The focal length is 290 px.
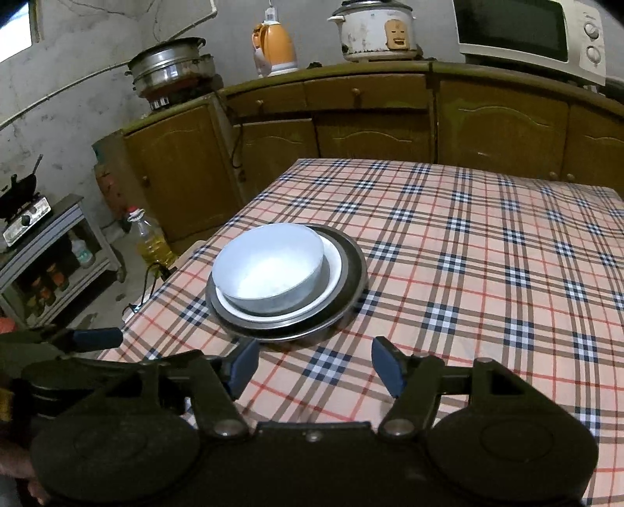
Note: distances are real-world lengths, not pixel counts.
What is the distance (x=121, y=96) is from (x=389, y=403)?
2.361m

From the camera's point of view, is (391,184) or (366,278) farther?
(391,184)

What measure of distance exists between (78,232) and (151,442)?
157.5 centimetres

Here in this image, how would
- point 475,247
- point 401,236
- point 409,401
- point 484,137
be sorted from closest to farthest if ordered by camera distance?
point 409,401 → point 475,247 → point 401,236 → point 484,137

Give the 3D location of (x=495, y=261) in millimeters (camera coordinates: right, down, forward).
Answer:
(266, -17, 364)

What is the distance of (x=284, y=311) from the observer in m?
0.302

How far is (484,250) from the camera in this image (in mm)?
384

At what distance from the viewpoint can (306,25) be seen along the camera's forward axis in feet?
3.297

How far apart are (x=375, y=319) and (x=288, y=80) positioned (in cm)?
83.3

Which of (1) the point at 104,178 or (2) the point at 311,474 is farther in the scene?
(1) the point at 104,178

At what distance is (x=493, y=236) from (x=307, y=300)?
326mm

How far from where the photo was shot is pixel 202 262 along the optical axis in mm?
461

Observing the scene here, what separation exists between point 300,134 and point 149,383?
98.5 centimetres

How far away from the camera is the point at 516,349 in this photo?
25.8cm

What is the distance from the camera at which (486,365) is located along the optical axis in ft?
0.255

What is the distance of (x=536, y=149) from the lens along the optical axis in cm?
55.5

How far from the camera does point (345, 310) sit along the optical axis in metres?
0.319

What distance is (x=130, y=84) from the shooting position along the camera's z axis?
4.864 feet

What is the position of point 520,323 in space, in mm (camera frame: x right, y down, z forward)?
(247, 59, 279)

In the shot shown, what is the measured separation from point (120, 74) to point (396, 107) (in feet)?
6.631

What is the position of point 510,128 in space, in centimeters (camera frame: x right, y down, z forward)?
(52.0, -38.1, 56.6)

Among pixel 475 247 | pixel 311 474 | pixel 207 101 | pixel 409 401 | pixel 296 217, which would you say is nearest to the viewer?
pixel 311 474

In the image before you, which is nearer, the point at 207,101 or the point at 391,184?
the point at 391,184
